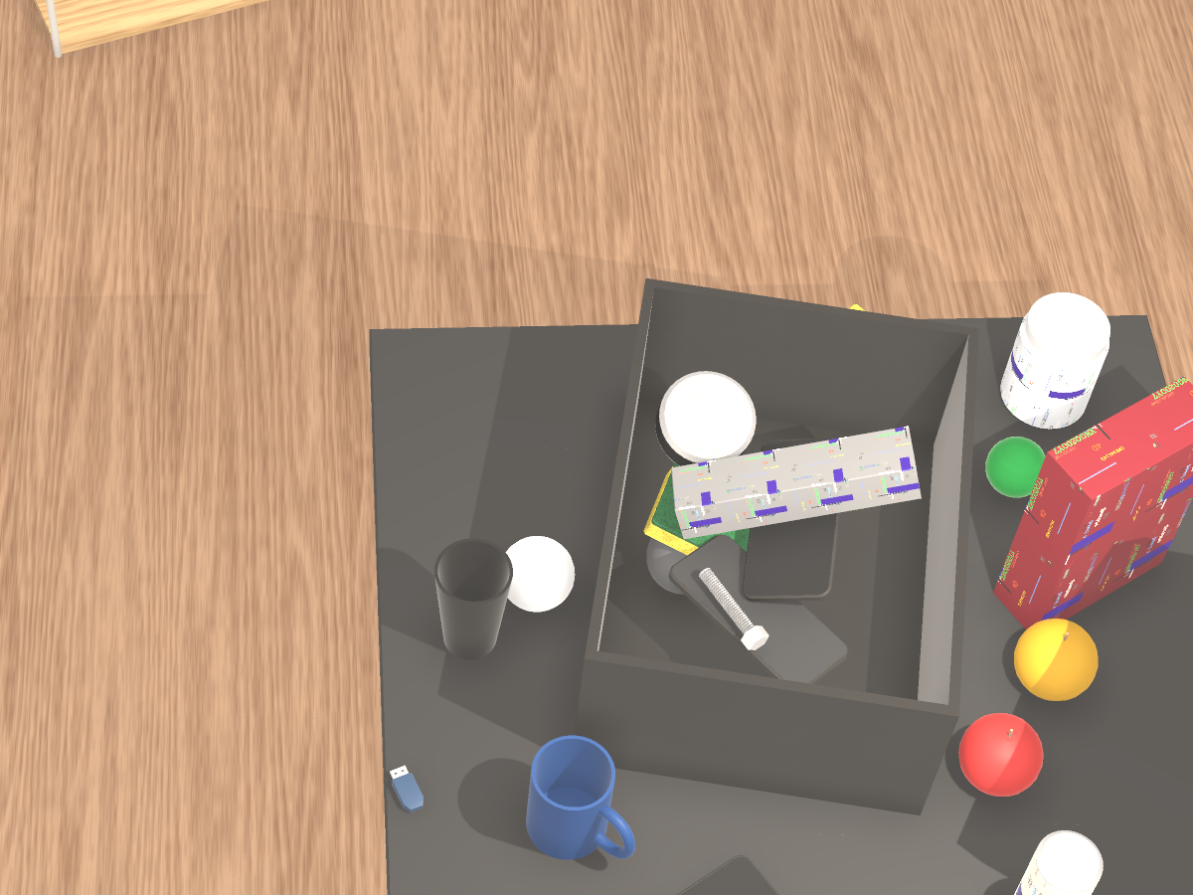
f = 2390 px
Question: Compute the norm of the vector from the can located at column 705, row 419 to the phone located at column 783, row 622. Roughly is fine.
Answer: 0.2 metres.

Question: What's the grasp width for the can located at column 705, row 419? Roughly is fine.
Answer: 0.1 metres.

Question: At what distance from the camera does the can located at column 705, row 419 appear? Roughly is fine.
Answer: 2.1 metres.

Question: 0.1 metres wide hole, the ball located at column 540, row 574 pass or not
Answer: Yes.

